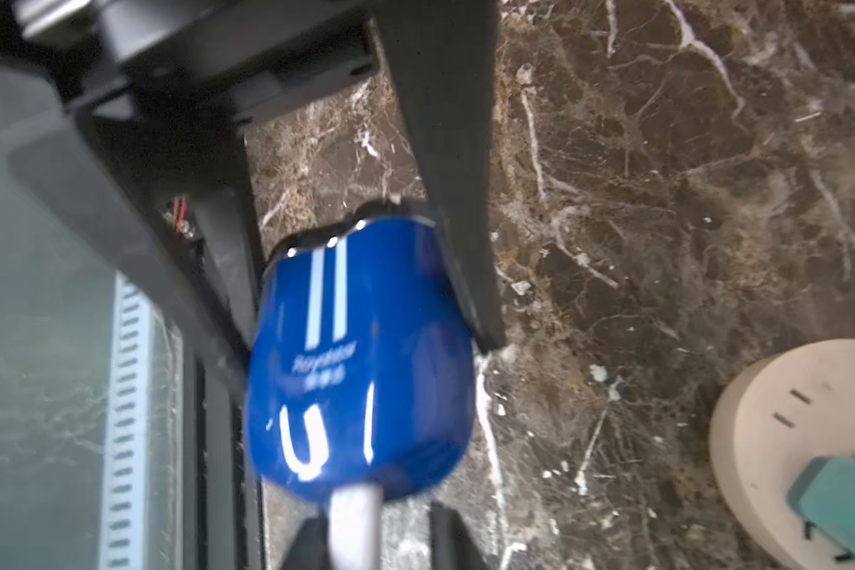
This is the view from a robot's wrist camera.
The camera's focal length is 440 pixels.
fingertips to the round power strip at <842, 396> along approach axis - 8.9 cm.
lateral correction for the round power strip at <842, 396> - Right.
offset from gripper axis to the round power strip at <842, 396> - 20.1 cm to the right and 3.7 cm down.
